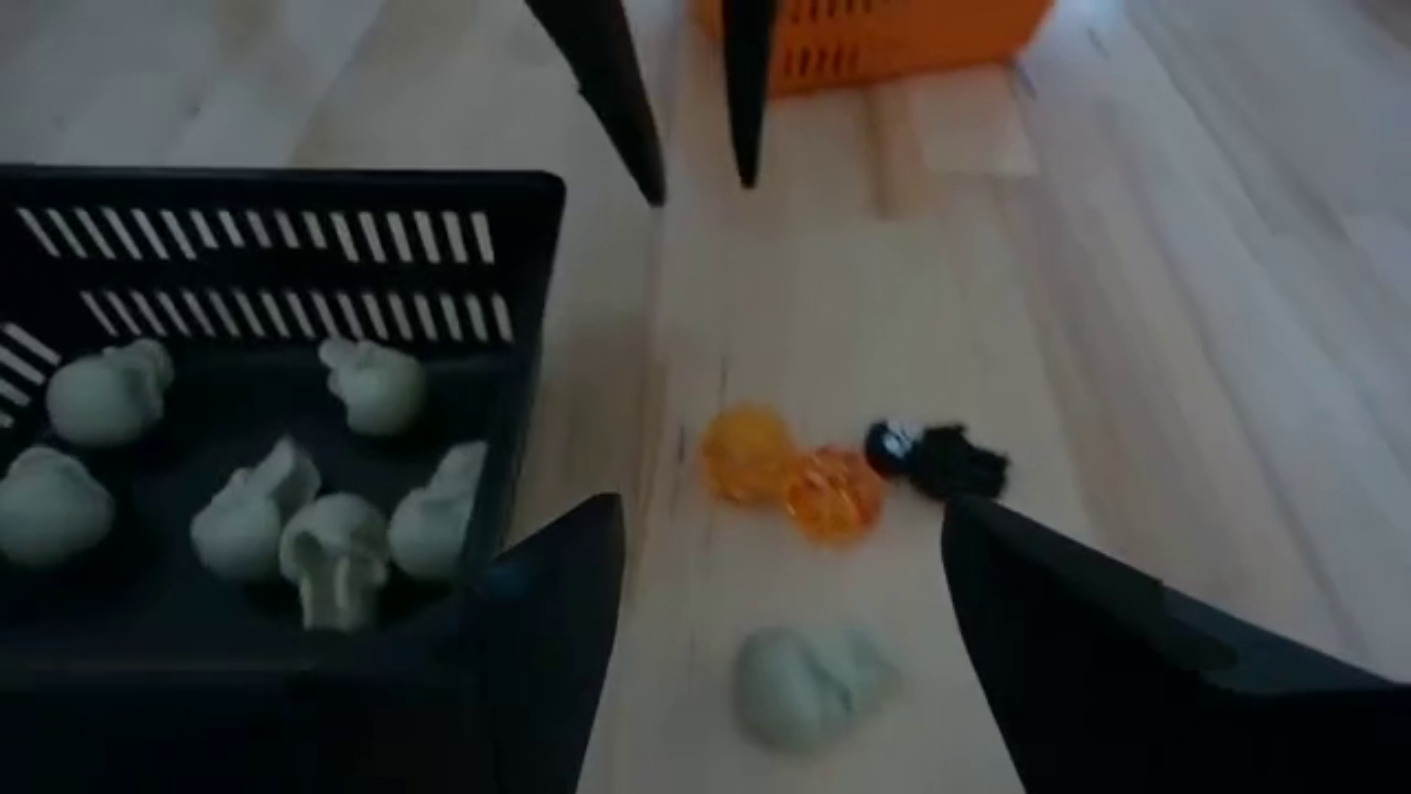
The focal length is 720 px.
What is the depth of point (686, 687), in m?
0.151
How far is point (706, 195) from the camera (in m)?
0.248
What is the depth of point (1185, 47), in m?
0.312
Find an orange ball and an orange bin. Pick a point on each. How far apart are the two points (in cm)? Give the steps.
Orange ball: at (834, 488), depth ≈ 17.1 cm
Orange bin: at (849, 43), depth ≈ 27.1 cm
Gap in the image plane ≈ 15.8 cm
Depth gap = 27.1 - 17.1 = 10.0 cm
Straight-line distance = √(gap in the image plane² + depth gap²) = √(15.8² + 10.0²) = 18.7 cm
